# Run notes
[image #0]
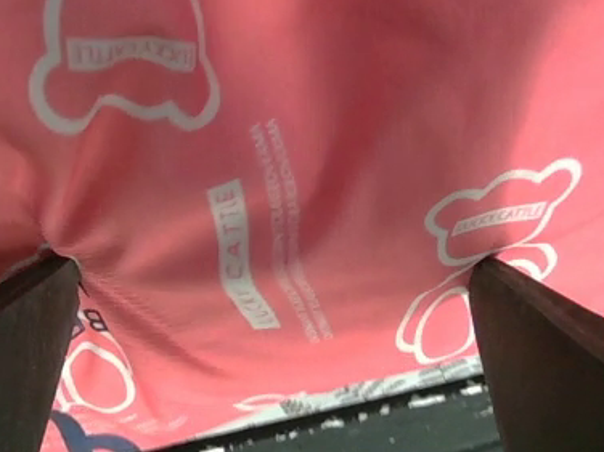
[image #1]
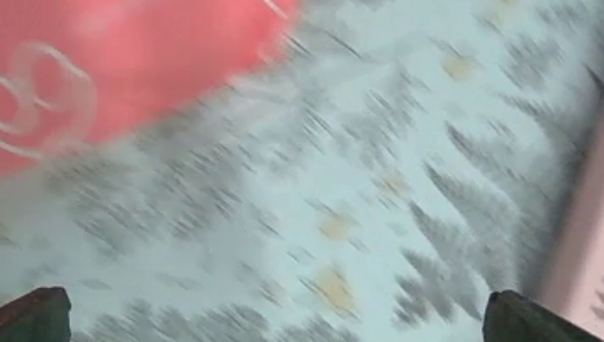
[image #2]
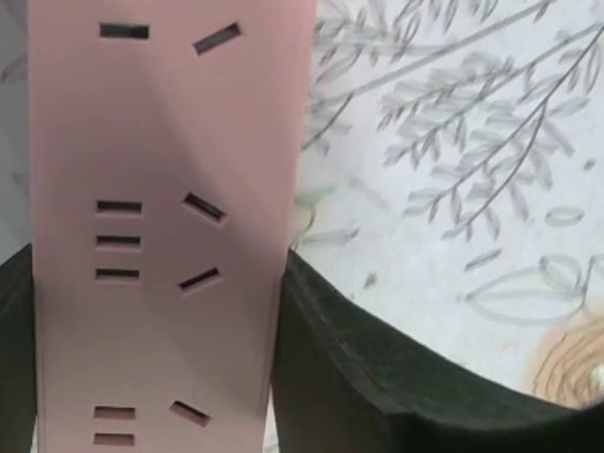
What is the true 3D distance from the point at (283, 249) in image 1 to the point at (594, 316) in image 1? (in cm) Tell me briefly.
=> It's about 13.0 centimeters.
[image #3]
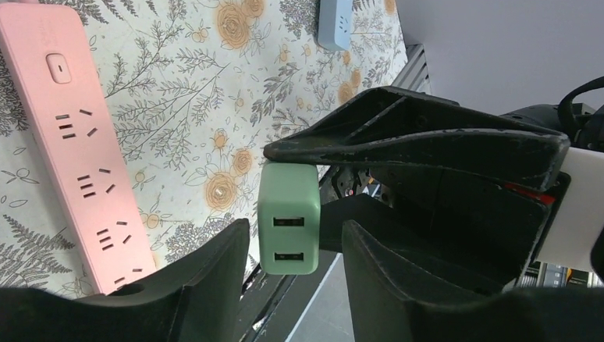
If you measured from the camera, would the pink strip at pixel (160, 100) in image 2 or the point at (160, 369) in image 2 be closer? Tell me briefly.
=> Going with the pink strip at pixel (160, 100) in image 2.
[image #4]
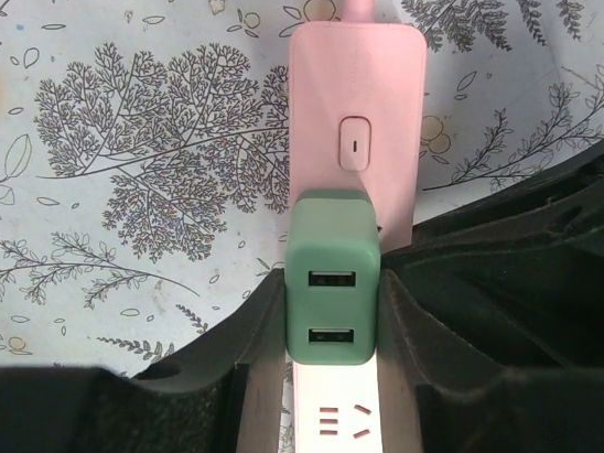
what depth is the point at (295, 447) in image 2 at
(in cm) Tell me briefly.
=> 11.3 centimeters from the camera.
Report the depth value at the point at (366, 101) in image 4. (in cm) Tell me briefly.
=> It's roughly 15.1 centimeters from the lens.
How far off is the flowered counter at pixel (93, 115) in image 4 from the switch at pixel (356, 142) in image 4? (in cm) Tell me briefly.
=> Just about 10.5 centimeters.
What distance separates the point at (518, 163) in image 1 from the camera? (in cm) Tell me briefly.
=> About 32.5 centimeters.
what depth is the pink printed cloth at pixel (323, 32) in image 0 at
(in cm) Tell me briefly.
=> I'd say 12.0 centimeters.
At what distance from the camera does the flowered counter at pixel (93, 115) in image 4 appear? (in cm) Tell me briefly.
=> About 18.9 centimeters.
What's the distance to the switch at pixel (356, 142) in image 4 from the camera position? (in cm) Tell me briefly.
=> It's roughly 15.5 centimeters from the lens.
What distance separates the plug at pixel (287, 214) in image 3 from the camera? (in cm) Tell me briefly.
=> Somewhere near 13.5 centimeters.
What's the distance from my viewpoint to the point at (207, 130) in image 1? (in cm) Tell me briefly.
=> It's about 29.8 centimeters away.
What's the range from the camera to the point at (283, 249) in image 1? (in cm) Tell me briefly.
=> The camera is 30.3 centimeters from the point at (283, 249) in image 1.
